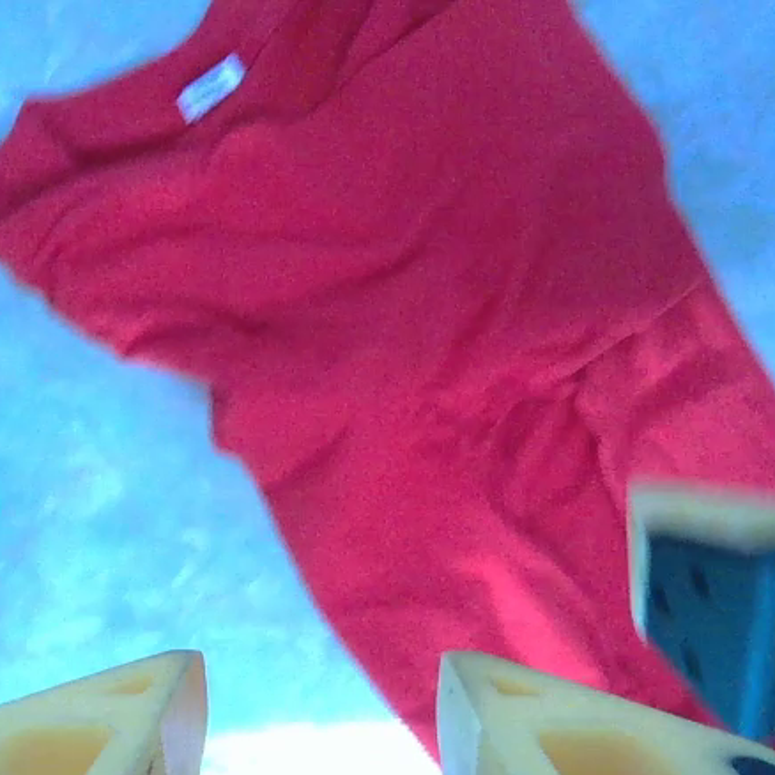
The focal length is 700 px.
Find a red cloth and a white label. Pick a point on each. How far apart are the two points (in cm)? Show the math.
Red cloth: at (422, 264), depth ≈ 30.0 cm
White label: at (220, 80), depth ≈ 28.8 cm
Difference in the image plane ≈ 11.3 cm
Depth difference = 30.0 - 28.8 = 1.2 cm
Total distance = √(difference in the image plane² + depth difference²) = √(11.3² + 1.2²) = 11.4 cm
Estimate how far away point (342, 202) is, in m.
0.294
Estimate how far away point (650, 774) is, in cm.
6.5
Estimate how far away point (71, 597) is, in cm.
28.8
